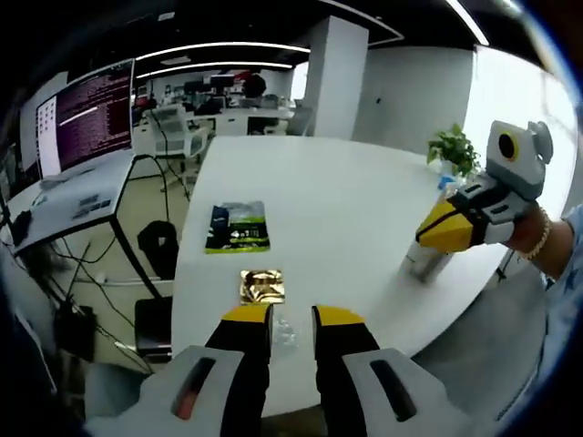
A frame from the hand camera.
The spot at (216, 78) is at a depth of 358.7 cm.
The estimated depth of the spot at (362, 234) from the camera is 39.9 cm.
The spot at (326, 288) has a depth from the camera of 28.0 cm.
The distance of the spot at (162, 200) from the spot at (230, 191) is about 171.6 cm.
Between the spot at (376, 218) and the spot at (162, 200), the one closer to the camera is the spot at (376, 218).
The distance from the camera to the spot at (303, 366) is 18.0 cm.
